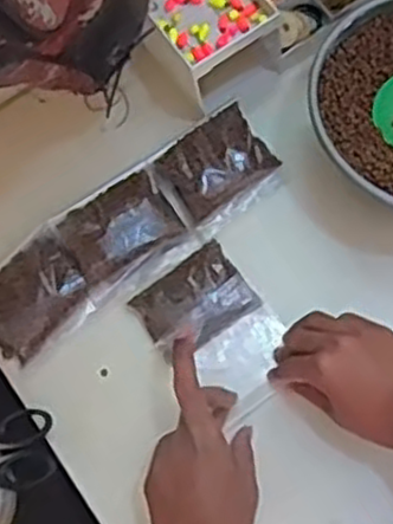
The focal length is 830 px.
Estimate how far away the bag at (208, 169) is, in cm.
71.4
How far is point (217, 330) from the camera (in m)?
0.661
